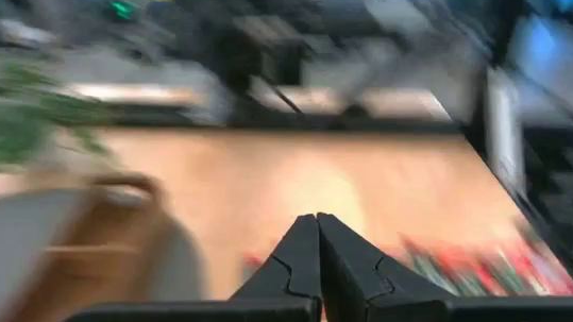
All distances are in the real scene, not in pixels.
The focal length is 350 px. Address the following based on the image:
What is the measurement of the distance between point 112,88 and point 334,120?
1.412 feet

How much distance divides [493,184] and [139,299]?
1.370 ft

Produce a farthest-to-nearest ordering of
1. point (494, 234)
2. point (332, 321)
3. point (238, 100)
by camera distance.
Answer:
point (238, 100)
point (494, 234)
point (332, 321)

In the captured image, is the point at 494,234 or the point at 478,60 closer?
the point at 494,234

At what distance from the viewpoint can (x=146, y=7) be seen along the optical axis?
32.3 cm

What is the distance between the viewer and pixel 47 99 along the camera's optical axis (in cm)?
44.2

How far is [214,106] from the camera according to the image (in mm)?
560

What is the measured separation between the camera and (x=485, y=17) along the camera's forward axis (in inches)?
18.21

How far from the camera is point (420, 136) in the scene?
0.53 metres

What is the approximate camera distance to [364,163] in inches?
18.41

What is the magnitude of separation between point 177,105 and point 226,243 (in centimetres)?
31.8

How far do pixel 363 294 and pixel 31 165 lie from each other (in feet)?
1.60

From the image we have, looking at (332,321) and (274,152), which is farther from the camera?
(274,152)

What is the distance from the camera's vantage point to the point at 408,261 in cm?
32.6

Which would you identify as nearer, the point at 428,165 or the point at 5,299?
the point at 5,299

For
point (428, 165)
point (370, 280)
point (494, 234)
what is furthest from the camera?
point (428, 165)

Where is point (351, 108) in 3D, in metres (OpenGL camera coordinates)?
(0.105, 0.084, -0.562)

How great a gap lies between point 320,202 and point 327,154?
104 millimetres

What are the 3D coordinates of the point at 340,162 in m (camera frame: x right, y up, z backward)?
(0.073, -0.002, -0.470)

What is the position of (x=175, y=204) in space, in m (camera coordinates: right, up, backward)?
(-0.128, -0.050, -0.395)

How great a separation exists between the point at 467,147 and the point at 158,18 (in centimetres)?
44.0

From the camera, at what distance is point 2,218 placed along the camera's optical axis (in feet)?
1.21

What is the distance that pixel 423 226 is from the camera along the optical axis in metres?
0.37
